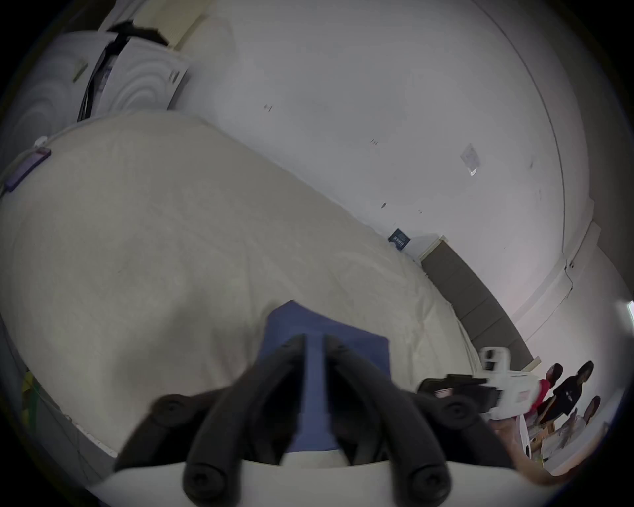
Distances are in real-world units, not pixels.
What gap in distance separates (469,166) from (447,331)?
1275 mm

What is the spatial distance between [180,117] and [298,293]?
912mm

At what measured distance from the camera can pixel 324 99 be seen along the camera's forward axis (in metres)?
0.83

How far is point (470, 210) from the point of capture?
4.153 ft

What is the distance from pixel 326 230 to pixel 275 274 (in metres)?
0.28

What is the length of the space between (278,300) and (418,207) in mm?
1356

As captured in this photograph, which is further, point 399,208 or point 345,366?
point 399,208

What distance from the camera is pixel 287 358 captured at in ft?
0.26

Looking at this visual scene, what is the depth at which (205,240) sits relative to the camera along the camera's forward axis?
0.841 ft

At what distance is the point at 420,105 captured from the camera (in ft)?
2.67

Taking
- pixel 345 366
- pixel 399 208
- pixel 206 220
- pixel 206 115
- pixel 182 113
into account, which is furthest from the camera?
pixel 399 208

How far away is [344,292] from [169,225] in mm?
342

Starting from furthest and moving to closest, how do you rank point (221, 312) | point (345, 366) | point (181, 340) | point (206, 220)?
point (206, 220) > point (221, 312) > point (181, 340) > point (345, 366)

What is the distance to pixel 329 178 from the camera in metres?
1.13

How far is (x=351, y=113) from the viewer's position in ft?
2.89

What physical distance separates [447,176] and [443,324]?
1102 mm

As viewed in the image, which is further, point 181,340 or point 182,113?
point 182,113

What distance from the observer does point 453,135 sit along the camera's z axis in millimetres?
910

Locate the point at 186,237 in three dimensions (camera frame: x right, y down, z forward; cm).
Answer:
(-19.6, -2.6, 23.6)

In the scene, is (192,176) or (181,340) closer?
(181,340)

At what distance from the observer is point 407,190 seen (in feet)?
3.87

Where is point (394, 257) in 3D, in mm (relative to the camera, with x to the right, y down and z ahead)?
(339, 13, 783)

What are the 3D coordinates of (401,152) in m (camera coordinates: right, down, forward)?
(0.544, -0.660, 1.020)
